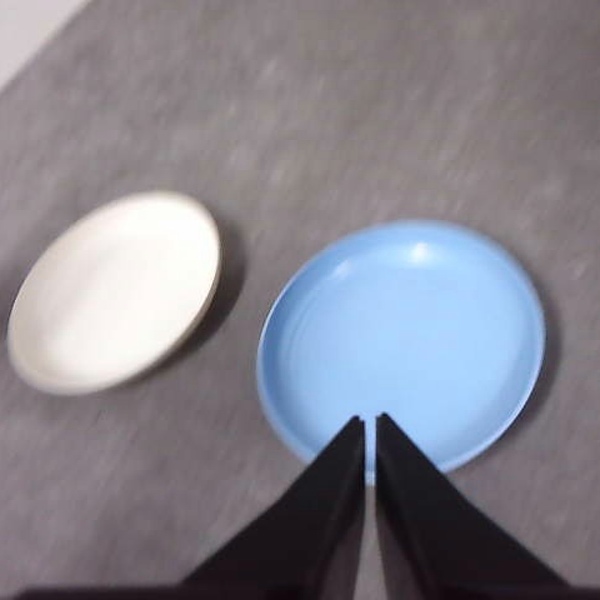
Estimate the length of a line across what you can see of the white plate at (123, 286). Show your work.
True size ≈ 19.9 cm
Opposite edges: (19, 374), (209, 215)
Apparent size = √((209 - 19)² + (374 - 215)²) = 248 px
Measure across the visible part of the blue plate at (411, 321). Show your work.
True size ≈ 19.9 cm
Opposite edges: (258, 368), (544, 329)
Apparent size = √((544 - 258)² + (368 - 329)²) = 289 px
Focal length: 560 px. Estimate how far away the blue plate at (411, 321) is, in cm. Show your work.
Depth = focal length × true size / apparent size = 560 × 19.9 / 289 = 38.6 cm
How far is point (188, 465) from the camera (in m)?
0.407
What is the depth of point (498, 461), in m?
0.352
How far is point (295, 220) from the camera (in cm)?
50.8
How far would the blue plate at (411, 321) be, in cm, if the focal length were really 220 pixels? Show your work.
Depth = focal length × true size / apparent size = 220 × 19.9 / 289 = 15.1 cm
